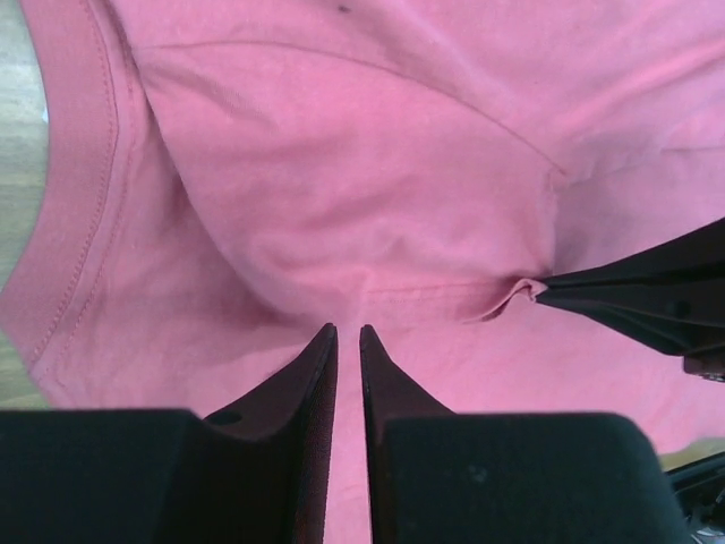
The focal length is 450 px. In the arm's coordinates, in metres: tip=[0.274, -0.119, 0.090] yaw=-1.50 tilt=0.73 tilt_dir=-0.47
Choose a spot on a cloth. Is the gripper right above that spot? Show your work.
Cloth: at (275, 169)
Going straight down, the gripper lands at: (289, 280)
Gap right in the image ≈ -0.003 m
Gap up in the image ≈ 0.052 m
Image right, in the arm's axes = (cos(yaw), sin(yaw)) = (cos(-1.50), sin(-1.50)) = (0.071, -0.997)
Image up, in the arm's axes = (-sin(yaw), cos(yaw)) = (0.997, 0.071)
Move = gap right · image right + gap up · image up = -0.003 · (0.071, -0.997) + 0.052 · (0.997, 0.071) = (0.052, 0.007) m
Goal = tip + move = (0.274, -0.119) + (0.052, 0.007) = (0.326, -0.112) m
Distance to move = √(0.052² + 0.007²) = 0.052 m
Lined up (within 0.02 m)? 0.052 ≥ 0.02, so no
